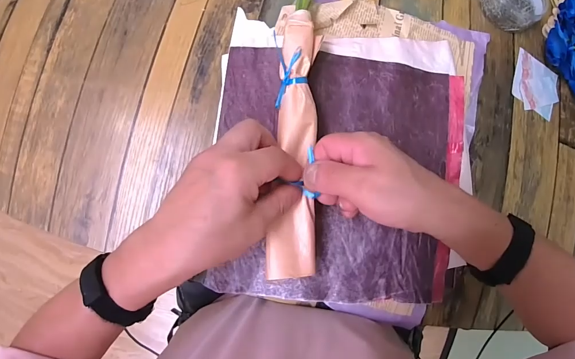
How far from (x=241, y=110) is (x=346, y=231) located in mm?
170

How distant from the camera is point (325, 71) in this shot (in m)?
0.374

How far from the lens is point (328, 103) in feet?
1.227

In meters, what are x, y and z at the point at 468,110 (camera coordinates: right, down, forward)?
(0.221, -0.083, 0.388)

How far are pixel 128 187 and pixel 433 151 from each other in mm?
345

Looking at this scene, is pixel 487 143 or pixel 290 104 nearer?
pixel 290 104

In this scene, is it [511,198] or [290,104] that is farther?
[511,198]

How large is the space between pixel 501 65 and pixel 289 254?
0.372 m

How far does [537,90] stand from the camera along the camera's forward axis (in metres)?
0.398

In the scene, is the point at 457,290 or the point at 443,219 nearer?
the point at 443,219

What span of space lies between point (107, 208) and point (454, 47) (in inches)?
18.05

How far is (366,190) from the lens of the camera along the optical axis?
25.8 centimetres

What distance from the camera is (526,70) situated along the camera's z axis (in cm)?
39.8

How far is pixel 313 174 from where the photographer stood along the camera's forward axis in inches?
11.56

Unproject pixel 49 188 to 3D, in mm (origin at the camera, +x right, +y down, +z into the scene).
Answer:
(-289, 13, 364)

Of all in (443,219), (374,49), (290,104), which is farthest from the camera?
(374,49)

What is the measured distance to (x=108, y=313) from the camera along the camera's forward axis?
0.238 metres

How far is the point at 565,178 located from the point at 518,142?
4.17 inches

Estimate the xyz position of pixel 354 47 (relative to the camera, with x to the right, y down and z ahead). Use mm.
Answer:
(77, -149, 378)

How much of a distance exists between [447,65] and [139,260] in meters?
0.384

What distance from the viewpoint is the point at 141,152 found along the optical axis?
0.374 m

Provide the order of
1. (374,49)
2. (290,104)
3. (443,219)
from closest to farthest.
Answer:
(443,219) → (290,104) → (374,49)

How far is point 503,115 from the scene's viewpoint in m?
0.394
